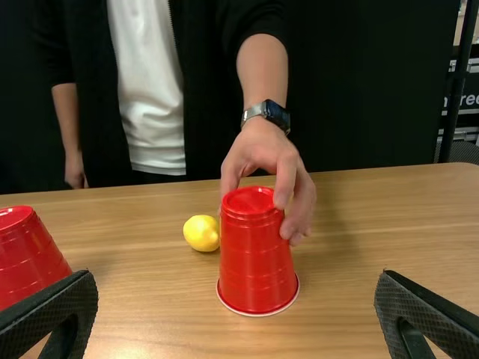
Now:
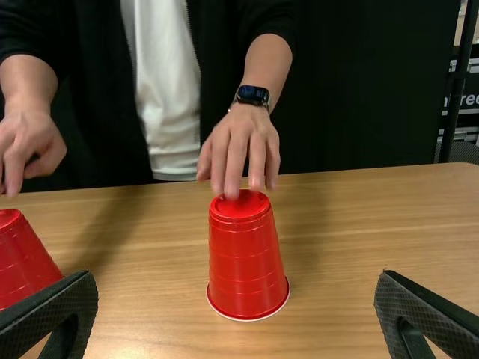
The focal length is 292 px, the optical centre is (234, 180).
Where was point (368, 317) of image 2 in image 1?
[369, 317]
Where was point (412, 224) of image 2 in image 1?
[413, 224]
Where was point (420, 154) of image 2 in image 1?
[420, 154]
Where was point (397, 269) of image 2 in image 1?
[397, 269]
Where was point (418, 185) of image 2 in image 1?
[419, 184]
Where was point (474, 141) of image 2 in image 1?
[474, 141]
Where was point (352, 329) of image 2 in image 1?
[353, 329]
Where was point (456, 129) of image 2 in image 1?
[456, 129]
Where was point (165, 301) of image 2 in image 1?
[165, 301]
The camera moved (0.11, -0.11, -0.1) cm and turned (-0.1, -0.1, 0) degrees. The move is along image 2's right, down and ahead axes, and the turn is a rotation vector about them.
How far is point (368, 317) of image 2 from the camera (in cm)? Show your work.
Same point in image 1: (369, 317)
Lens distortion: small
Corrected for the turn = (369, 317) rotated by (0.1, 0.1, 0) degrees = (370, 316)
Disparity in x = 370 - 368 = 2 px, too small to triangulate
Depth by eye: about 28.8 cm
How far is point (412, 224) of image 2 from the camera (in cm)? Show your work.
Same point in image 1: (413, 224)
Lens distortion: small
Corrected for the turn = (413, 224) rotated by (0.1, 0.1, 0) degrees = (414, 224)
Disparity in x = 414 - 412 = 2 px, too small to triangulate
Depth by eye: about 42.1 cm
